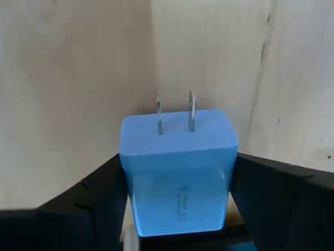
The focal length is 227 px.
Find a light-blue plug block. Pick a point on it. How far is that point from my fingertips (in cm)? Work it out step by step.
Where the fingertips would meet: pixel (180, 163), depth ≈ 10.9 cm
Light-blue plug block: pixel (178, 175), depth ≈ 8.6 cm
Ahead = object depth − fingertip depth = 8.6 − 10.9 = -2.3 cm
Right of the fingertips ≈ -0.3 cm
Down from the fingertips ≈ 0.1 cm
Straight-line distance = √(ahead² + right² + down²) = √((-2.3)² + (-0.3)² + 0.1²) = 2.3 cm
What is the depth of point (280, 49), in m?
0.097
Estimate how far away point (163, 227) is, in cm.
10.2
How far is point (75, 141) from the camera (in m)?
0.117
